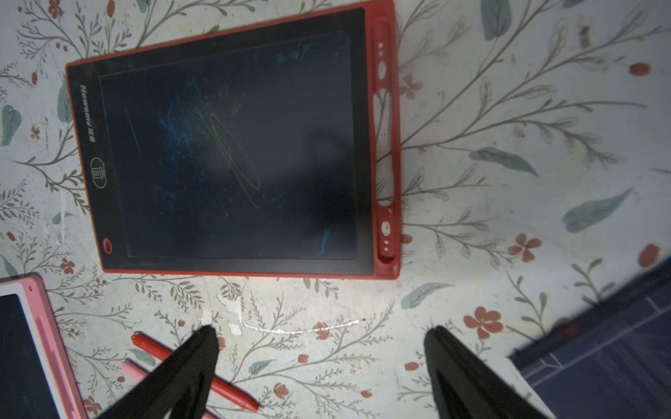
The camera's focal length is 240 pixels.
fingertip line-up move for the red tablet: left by 60 millimeters, up by 53 millimeters
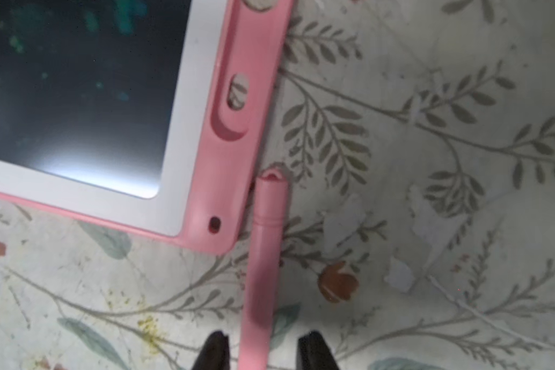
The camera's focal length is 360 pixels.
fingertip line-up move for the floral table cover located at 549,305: right by 83 millimeters, up by 0 millimeters
